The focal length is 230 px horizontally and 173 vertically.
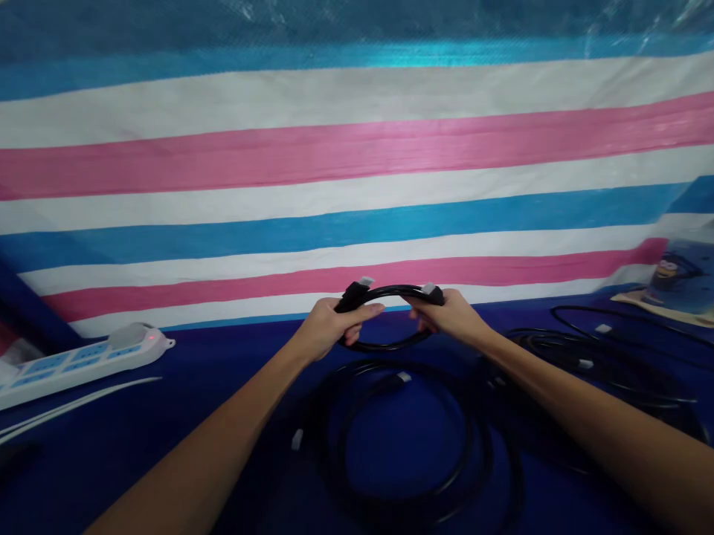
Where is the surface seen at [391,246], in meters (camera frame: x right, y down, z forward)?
(0.058, -0.046, 0.390)

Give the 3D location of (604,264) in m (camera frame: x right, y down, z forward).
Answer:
(0.440, -0.007, 0.409)

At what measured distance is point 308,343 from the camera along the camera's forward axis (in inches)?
9.27

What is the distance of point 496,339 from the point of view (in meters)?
0.244

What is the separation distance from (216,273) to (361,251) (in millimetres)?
251

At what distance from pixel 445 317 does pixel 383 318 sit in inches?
7.10

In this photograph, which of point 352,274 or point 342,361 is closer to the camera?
point 342,361

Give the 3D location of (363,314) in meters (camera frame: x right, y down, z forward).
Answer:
(0.007, 0.065, 0.247)

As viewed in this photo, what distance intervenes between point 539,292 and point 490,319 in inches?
4.57

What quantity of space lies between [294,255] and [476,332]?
0.973ft

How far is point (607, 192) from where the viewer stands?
1.102ft

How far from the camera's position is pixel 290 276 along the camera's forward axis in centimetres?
42.5

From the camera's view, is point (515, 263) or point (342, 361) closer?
point (342, 361)

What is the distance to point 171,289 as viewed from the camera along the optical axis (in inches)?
16.97

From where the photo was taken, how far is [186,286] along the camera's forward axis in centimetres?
42.8

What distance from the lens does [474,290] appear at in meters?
0.432

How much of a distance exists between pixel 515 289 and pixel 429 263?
17.7cm

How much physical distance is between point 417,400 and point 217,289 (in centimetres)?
39.4

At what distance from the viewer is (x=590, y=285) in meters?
0.432

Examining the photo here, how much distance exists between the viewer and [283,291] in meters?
0.447
